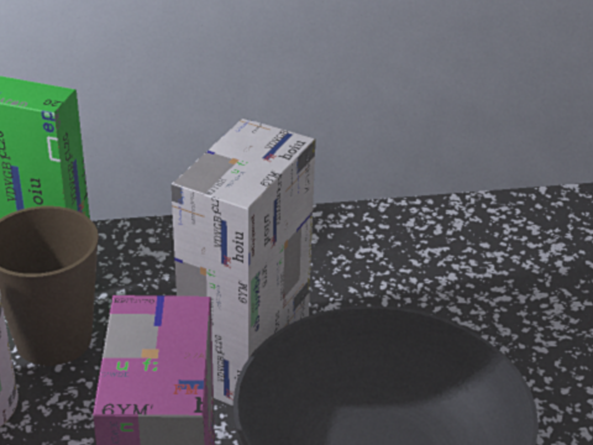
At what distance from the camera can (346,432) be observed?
2.631 feet

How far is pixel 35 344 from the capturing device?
2.741ft

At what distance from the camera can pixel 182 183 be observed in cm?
73.4

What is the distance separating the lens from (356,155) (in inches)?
53.40

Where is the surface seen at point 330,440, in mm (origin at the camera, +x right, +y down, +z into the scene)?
(23, 149, 795)

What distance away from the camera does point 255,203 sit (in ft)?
2.364

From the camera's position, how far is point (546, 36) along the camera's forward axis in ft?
4.277

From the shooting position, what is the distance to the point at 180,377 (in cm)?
61.3

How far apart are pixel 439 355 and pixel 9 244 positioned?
0.323m

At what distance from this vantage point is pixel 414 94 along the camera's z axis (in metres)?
1.320

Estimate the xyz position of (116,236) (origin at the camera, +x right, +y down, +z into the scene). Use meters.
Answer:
(-0.153, 0.012, 0.981)

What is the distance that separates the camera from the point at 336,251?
972 millimetres

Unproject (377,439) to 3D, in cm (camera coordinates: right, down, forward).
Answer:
(5.5, 14.9, 79.7)
